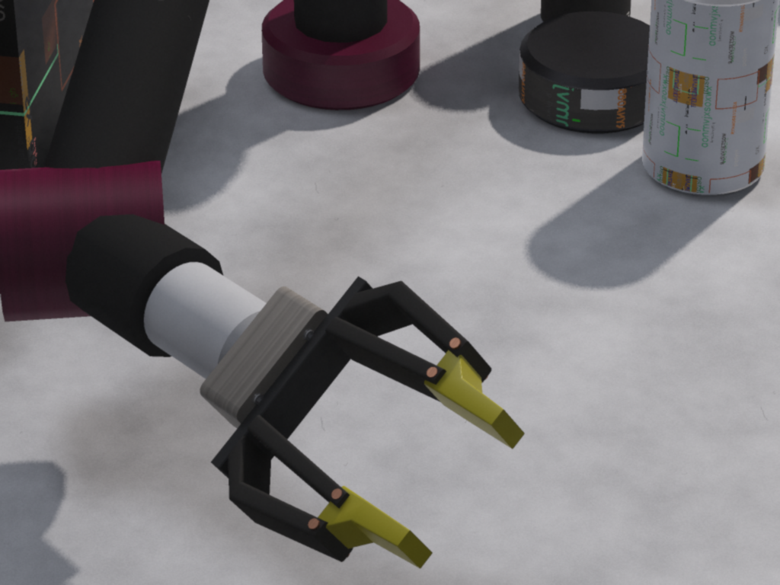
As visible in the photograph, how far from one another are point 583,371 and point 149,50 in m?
0.262

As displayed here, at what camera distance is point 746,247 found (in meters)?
1.396

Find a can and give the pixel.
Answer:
[586, 71]

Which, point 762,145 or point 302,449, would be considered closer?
point 302,449

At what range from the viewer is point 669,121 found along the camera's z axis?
1.416 meters

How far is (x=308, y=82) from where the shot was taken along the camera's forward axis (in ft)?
4.928

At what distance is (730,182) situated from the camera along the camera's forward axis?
4.688ft

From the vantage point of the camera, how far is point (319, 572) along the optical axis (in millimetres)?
1184

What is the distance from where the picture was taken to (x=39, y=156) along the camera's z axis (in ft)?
4.681

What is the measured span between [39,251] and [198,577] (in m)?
0.159

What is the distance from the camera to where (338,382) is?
1.300m

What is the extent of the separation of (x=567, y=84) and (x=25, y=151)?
29.8cm

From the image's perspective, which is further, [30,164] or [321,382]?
[30,164]

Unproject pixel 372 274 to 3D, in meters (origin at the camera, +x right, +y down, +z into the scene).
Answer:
(-0.009, -0.009, 1.377)

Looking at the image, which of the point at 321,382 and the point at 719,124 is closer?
the point at 321,382

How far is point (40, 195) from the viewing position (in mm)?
1191

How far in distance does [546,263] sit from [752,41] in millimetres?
156

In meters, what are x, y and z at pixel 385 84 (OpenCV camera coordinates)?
(-0.003, -0.116, 1.508)
